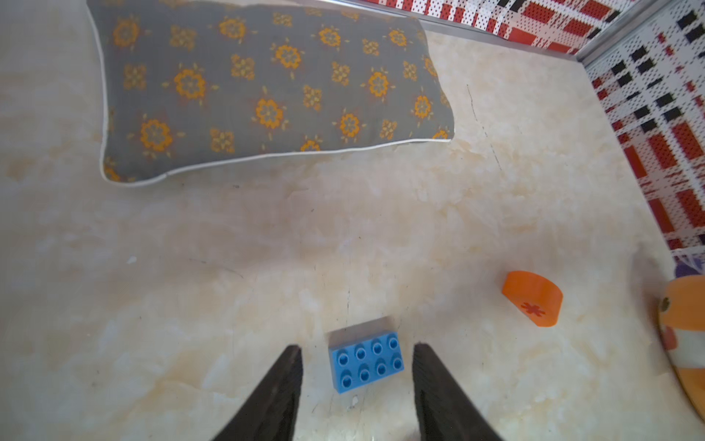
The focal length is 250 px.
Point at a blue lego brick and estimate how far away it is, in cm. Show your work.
Position in the image: (368, 360)
Endpoints: (331, 371), (400, 353)
Size in the image = √((400 - 331)² + (371 - 353)²) = 71 px
True size ≈ 6.6 cm
Depth = focal length · true size / size in the image = 250 · 6.6 / 71 = 23.2 cm
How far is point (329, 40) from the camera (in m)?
0.256
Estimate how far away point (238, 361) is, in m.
0.207
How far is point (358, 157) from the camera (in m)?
0.301
